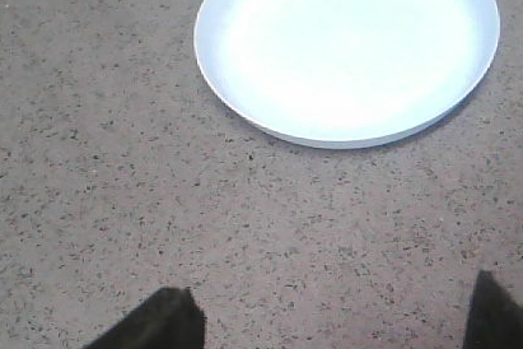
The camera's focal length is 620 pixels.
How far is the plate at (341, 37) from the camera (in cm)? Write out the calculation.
Real size ≈ 18.2 cm
Edges: (194, 36), (498, 36)
Size in pixels = 498 − 194 = 304 px
Distance = focal length × real size / size in pixels = 620 × 18.2 / 304 = 37.1 cm
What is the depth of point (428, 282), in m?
0.30
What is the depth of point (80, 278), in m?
0.32
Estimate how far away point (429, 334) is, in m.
0.29
